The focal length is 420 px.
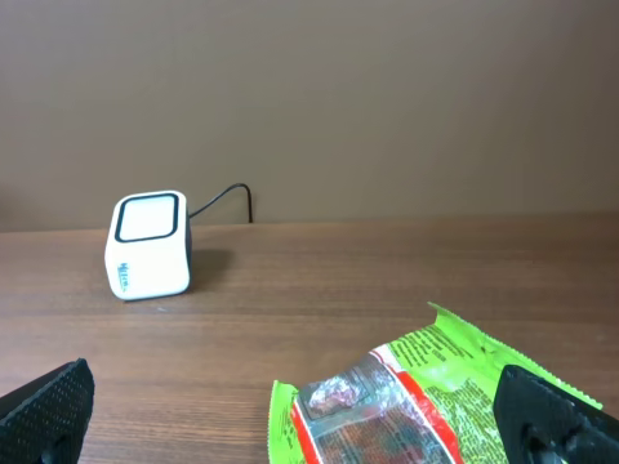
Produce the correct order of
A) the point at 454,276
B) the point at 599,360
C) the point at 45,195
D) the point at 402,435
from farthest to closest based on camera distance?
the point at 45,195 > the point at 454,276 > the point at 599,360 > the point at 402,435

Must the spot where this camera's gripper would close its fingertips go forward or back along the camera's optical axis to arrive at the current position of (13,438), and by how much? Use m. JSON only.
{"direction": "back", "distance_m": 0.027}

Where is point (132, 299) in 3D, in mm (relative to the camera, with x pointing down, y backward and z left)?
(77, -468, 202)

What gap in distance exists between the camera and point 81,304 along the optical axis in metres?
0.467

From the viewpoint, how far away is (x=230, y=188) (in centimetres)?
62.2

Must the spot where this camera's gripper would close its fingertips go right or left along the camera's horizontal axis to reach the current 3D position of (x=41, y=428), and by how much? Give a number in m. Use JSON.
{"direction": "left", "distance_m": 0.046}

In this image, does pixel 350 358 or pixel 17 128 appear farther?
pixel 17 128

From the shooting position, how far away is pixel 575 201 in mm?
604

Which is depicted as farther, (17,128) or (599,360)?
(17,128)

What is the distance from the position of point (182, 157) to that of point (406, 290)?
368 mm

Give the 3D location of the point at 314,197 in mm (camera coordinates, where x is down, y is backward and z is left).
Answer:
(-51, -622, -6)

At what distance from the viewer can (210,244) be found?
58.6cm

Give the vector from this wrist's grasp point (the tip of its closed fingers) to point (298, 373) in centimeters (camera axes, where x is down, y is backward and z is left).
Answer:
(8.5, -26.1, 0.6)

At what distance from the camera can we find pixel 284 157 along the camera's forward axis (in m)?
0.596

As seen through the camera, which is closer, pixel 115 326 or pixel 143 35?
pixel 115 326

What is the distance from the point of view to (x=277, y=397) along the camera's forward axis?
301mm

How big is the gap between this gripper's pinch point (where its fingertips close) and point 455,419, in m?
0.186

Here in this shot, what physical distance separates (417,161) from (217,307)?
338 millimetres

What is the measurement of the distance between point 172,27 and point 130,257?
29.9 centimetres

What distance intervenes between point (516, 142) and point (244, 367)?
46.1 centimetres

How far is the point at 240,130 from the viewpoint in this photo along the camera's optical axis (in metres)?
0.582

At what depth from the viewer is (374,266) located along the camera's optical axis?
0.510 meters

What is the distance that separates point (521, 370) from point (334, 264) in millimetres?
429

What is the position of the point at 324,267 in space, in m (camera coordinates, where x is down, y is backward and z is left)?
(0.043, -0.513, -0.017)

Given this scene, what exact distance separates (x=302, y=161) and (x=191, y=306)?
10.26 inches

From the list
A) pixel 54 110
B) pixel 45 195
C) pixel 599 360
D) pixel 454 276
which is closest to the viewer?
pixel 599 360

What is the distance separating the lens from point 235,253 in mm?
557
